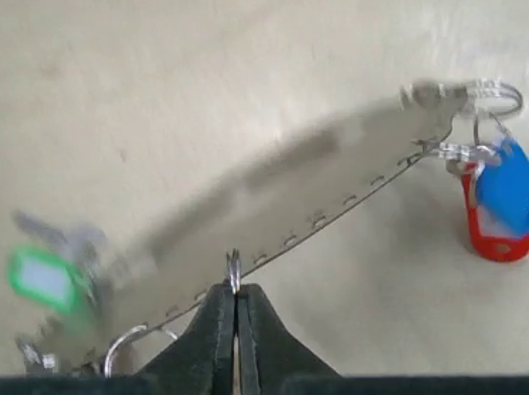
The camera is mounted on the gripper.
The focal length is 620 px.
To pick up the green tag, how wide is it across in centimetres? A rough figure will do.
2 centimeters
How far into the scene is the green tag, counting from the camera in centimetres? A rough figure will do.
29 centimeters
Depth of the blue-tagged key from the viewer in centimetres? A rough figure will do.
21 centimeters
